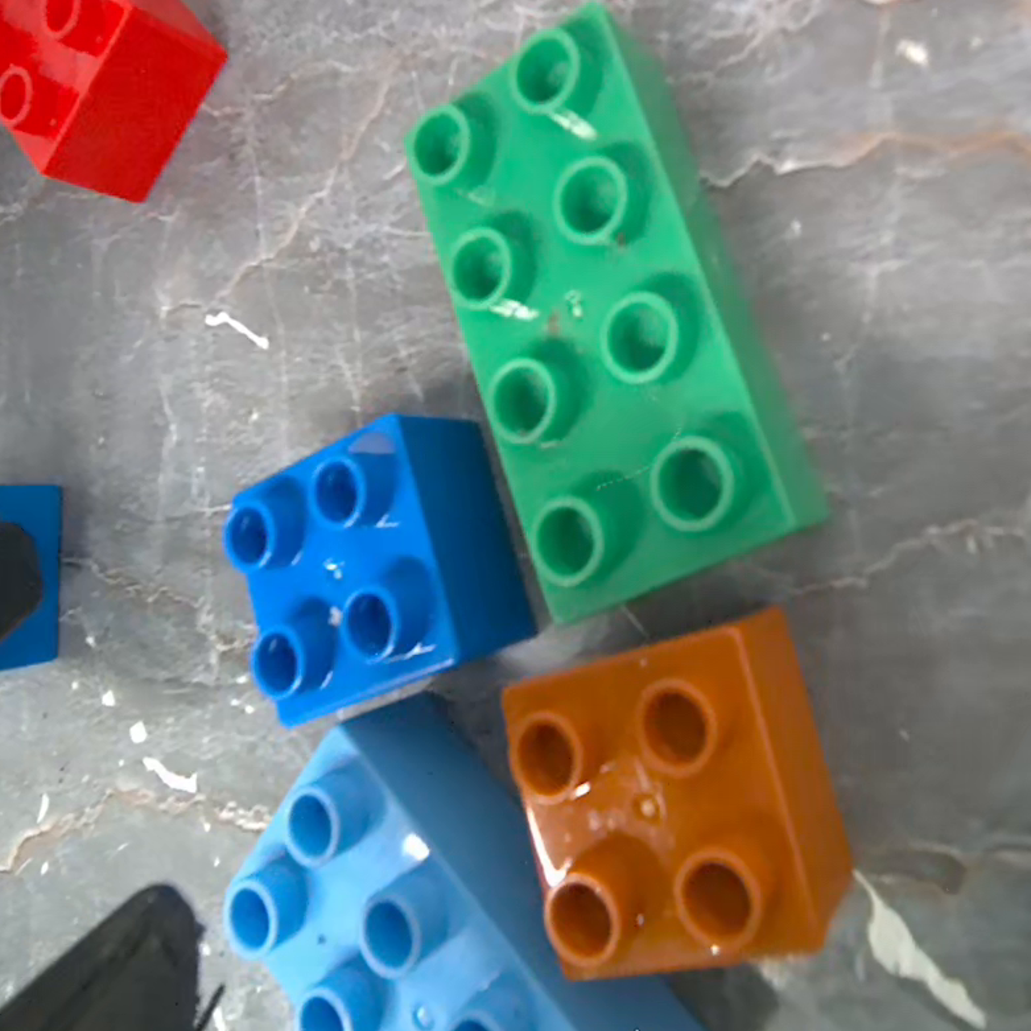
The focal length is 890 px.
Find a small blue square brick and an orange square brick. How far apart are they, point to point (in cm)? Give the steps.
Small blue square brick: pixel (365, 540), depth ~ 11.7 cm
Orange square brick: pixel (664, 743), depth ~ 9.5 cm
Gap in the image plane ~ 4.3 cm
Depth gap = 11.7 - 9.5 = 2.2 cm
Total distance = sqrt(gap in the image plane**2 + depth gap**2) = sqrt(4.3**2 + 2.2**2) = 4.8 cm
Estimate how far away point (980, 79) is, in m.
0.11
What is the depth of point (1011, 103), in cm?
10.5
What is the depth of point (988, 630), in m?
0.10
